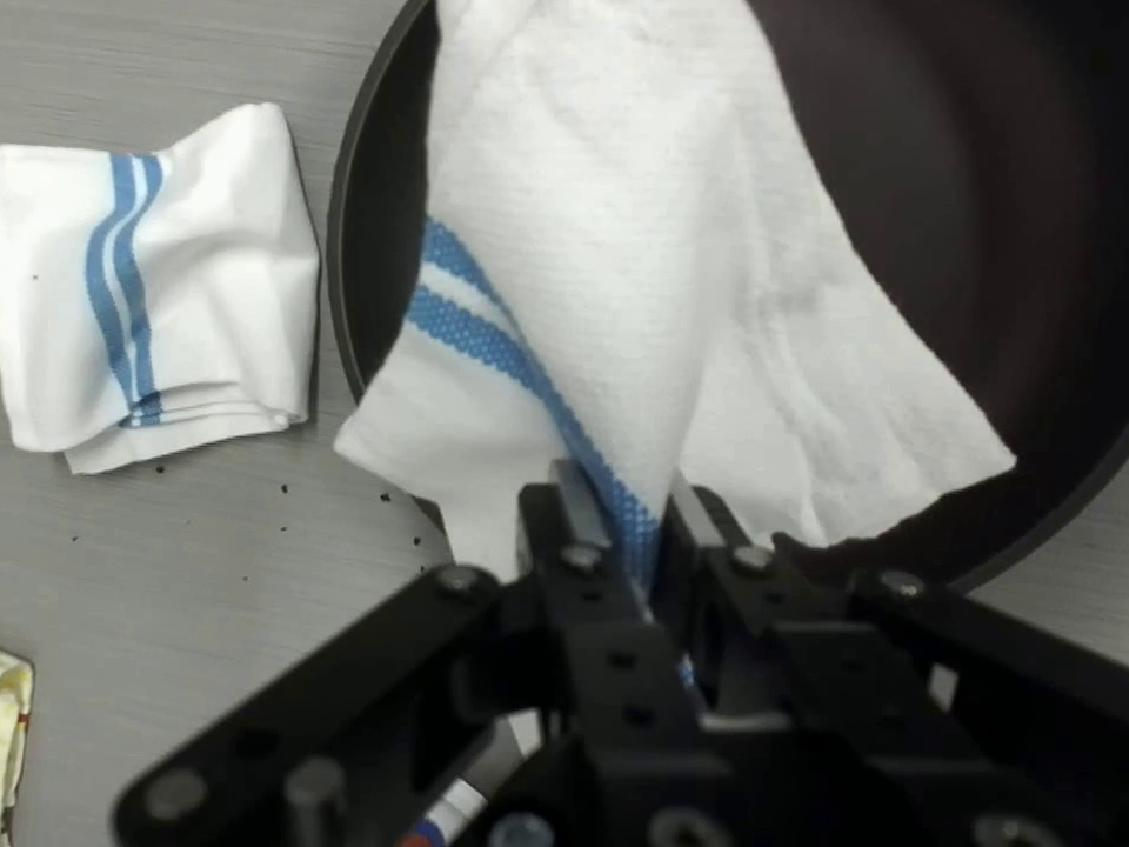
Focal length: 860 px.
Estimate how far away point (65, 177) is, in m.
0.393
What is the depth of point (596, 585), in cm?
12.2
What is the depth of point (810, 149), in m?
0.361
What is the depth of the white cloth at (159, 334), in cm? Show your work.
Actual span ≈ 14.4 cm
Edges: (131, 155), (178, 450)
Span in pixels = √((178 - 131)² + (450 - 155)²) = 299 px
Distance = focal length × actual span / span in pixels = 860 × 14.4 / 299 = 41.4 cm
